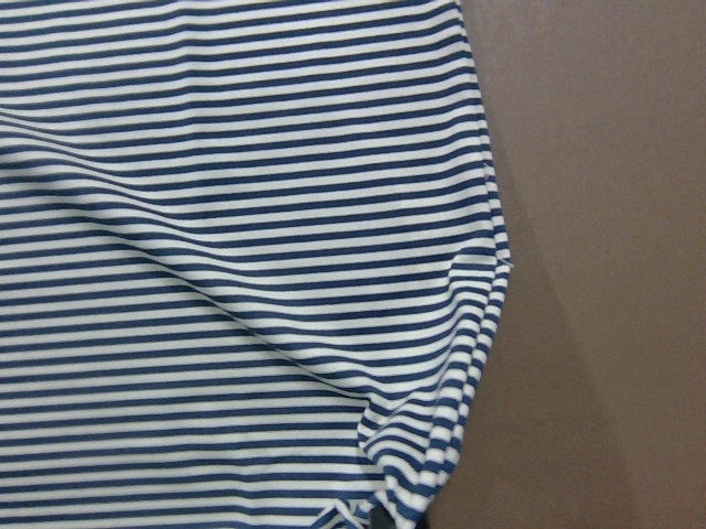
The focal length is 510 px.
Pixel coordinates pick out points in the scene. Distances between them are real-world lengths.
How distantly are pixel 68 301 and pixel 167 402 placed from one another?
2.23 inches

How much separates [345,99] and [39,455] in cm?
18.6

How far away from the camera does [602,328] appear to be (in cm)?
19.3

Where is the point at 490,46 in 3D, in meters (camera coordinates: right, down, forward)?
(0.053, -0.084, 0.198)

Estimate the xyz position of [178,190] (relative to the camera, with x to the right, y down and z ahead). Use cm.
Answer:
(-7.1, -2.9, 20.5)

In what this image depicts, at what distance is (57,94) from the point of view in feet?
0.689

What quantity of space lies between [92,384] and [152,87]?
0.122m

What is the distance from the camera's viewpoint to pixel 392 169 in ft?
0.654

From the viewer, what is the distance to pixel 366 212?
199 mm

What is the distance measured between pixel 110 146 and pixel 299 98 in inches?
3.14

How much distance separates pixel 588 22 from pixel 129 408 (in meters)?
0.233

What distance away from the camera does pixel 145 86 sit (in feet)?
0.686

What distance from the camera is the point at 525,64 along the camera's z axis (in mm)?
197

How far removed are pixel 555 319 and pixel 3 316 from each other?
0.712 feet

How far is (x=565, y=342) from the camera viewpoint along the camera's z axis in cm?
19.4

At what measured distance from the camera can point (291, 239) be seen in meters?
0.200

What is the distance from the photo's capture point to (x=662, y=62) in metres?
0.195

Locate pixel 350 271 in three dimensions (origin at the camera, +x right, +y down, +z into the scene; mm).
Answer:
(-2, 3, 197)
